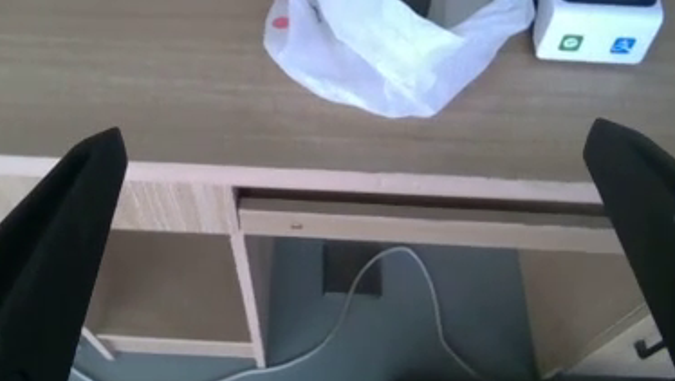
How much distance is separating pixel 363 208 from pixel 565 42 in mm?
227

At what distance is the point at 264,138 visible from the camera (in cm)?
47.1

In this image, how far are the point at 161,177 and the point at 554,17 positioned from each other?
1.144ft

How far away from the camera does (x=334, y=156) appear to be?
0.468 metres

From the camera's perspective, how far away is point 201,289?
3.371ft

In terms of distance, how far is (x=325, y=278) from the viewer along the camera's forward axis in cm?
117.6

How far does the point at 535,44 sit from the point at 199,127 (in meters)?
0.303

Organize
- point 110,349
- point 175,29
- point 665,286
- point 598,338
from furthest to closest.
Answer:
point 110,349 → point 598,338 → point 175,29 → point 665,286

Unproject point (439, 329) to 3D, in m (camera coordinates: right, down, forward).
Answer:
(0.187, 0.260, 1.137)

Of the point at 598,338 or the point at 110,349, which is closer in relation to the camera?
the point at 598,338

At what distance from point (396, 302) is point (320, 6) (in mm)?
791

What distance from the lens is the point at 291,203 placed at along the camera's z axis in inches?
21.82

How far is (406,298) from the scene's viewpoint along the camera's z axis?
45.82 inches

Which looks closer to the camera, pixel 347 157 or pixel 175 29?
pixel 347 157

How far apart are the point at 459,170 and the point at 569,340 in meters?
0.627

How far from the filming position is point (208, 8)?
1.791 ft

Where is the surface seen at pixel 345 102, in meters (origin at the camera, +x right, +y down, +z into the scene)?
(0.005, -0.067, 0.458)

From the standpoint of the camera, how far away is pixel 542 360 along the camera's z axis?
1076 mm

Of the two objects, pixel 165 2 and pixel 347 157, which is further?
pixel 165 2

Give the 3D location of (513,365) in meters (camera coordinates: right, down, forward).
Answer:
(0.314, 0.316, 1.109)

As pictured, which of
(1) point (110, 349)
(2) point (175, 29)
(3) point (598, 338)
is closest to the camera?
(2) point (175, 29)

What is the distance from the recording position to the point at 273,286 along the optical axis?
3.801 feet

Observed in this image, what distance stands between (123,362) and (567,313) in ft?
2.509
